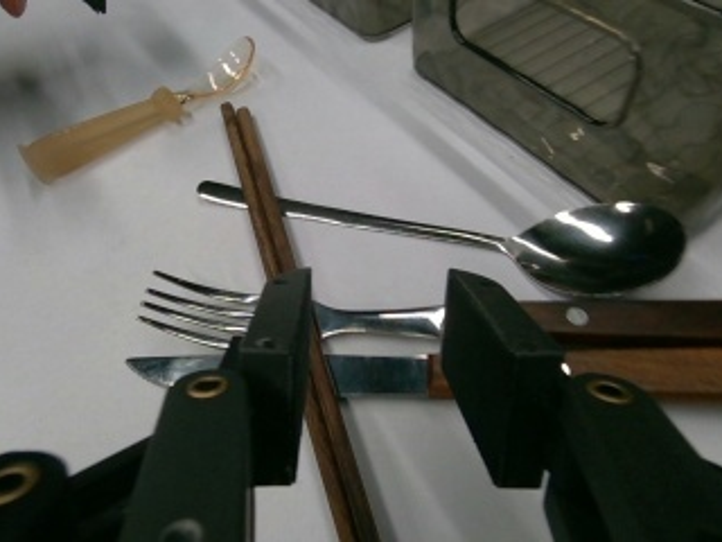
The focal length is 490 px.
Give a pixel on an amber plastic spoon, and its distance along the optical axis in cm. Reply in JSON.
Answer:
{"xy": [122, 111], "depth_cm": 23.6}

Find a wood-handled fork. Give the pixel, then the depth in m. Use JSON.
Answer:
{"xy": [326, 315], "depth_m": 0.169}

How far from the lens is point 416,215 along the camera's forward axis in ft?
0.635

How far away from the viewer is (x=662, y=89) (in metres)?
0.143

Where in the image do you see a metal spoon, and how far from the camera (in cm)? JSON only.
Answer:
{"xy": [529, 240], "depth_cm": 17.6}

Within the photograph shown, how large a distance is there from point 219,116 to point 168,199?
0.188ft

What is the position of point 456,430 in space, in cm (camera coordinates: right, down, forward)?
(2.8, 4.7, 14.6)

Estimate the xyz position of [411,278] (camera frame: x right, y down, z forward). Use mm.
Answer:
(18, 3, 177)

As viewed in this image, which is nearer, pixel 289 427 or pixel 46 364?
pixel 289 427

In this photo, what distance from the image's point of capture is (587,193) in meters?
0.190

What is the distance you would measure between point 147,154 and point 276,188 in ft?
0.249

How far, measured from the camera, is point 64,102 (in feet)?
0.892

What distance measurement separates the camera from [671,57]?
0.136 metres

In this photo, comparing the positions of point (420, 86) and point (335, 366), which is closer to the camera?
point (335, 366)

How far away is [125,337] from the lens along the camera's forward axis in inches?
6.97

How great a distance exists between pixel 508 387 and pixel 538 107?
14.3 centimetres

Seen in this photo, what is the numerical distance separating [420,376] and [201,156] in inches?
5.90

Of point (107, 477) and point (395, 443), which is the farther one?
point (395, 443)

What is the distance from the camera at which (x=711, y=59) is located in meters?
0.128

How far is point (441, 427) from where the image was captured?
14.7 centimetres
